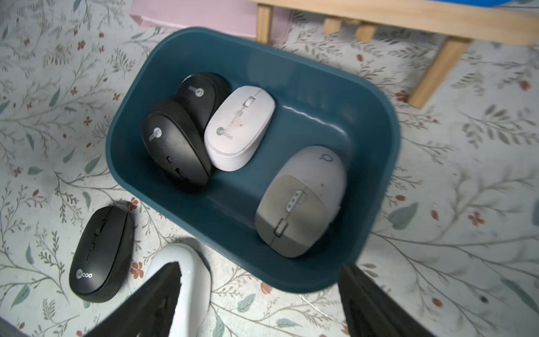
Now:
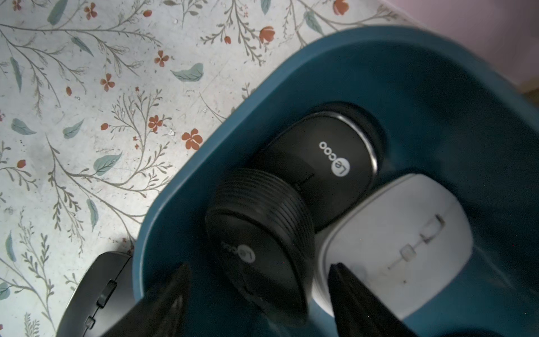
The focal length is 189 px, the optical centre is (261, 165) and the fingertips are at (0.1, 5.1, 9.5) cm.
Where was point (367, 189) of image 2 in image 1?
[216, 98]
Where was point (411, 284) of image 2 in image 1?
[245, 125]
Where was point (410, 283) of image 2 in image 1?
[244, 124]
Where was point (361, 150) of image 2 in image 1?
[206, 82]
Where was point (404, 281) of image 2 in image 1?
[240, 125]
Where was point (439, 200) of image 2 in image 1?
[252, 91]
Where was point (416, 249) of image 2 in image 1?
[242, 110]
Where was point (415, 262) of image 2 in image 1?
[243, 115]
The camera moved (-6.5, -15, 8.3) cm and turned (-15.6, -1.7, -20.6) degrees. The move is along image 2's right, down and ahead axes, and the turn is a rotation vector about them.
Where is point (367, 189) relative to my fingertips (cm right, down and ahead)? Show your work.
Match in image 1: (216, 98)
Lens distortion: small
Corrected for the turn = (216, 98) rotated by (15.6, 1.7, 20.6) degrees = (256, 20)
Disparity in y = 20 - 189 = -169 px
Pixels from centre = 20 - 165 = -145 px
Depth = (focal length · move down - pixels from centre · move ahead) / disparity = (189 · (-15) - (-145) · 8.3) / (-169) = (-2835 - (-1203.5)) / (-169) = -1631.5 / (-169) = 9.7 cm
Right of the camera = (x - centre x) · depth / focal length = (367 - 261) · 9.7 / 189 = 5.4 cm
Down from the camera = (y - centre y) · depth / focal length = (189 - 165) · 9.7 / 189 = 1.2 cm
Offset = (right, down, depth) - fingertips = (5.4, 1.2, 9.7) - (0.1, 5.1, 9.5) = (5.3, -3.9, 0.2) cm
Between the fingers? no
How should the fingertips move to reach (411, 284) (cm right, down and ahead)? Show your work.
Match in image 1: (245, 125)
Lens distortion: small
Corrected for the turn = (245, 125) rotated by (15.6, 1.7, 20.6) degrees = (276, 65)
Disparity in y = 65 - 284 = -219 px
Pixels from centre = 65 - 165 = -100 px
Depth = (focal length · move down - pixels from centre · move ahead) / disparity = (189 · (-15) - (-100) · 8.3) / (-219) = (-2835 - (-830)) / (-219) = -2005 / (-219) = 9.2 cm
Right of the camera ≈ 7.3 cm
Down from the camera ≈ 5.4 cm
Offset = (right, down, depth) - fingertips = (7.3, 5.4, 9.2) - (0.1, 5.1, 9.5) = (7.2, 0.3, -0.3) cm
Between the fingers? no
